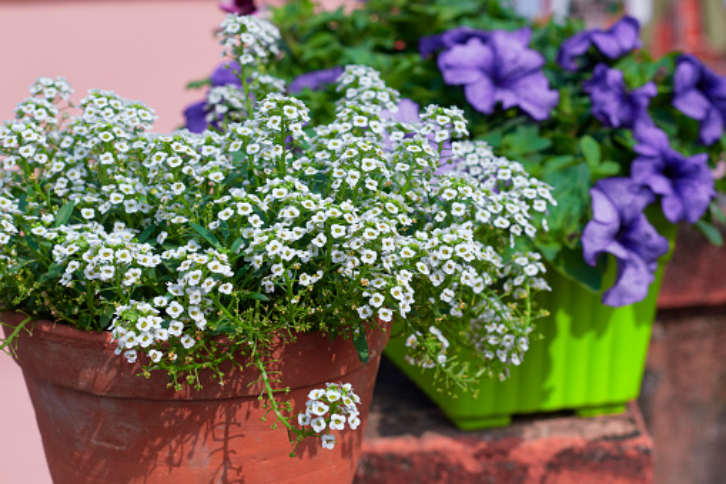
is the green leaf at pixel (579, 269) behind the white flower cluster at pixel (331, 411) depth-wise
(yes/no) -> Yes
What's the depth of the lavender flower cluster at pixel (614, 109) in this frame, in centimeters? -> 62.0 centimeters
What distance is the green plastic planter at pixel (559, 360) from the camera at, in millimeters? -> 639 millimeters
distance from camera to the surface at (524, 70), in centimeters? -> 62.1 centimeters
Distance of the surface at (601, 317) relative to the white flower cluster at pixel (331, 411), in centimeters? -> 23.3 centimeters
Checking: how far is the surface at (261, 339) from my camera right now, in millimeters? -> 465 millimeters
